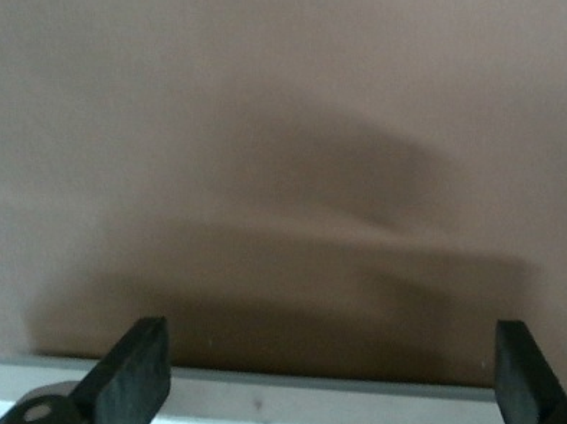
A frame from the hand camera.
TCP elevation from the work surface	3 inches
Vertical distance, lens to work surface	8 inches
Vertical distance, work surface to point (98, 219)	0 inches
